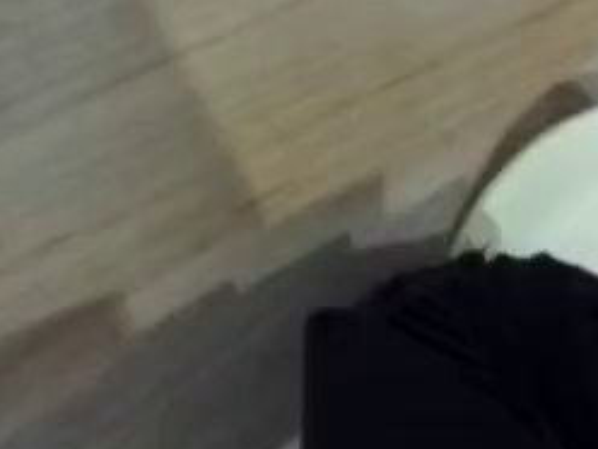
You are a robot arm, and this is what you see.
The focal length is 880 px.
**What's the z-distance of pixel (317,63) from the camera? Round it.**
16 centimetres

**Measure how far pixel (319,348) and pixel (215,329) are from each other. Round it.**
2 centimetres

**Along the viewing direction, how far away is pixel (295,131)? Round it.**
16 centimetres

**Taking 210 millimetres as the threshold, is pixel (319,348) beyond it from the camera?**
no

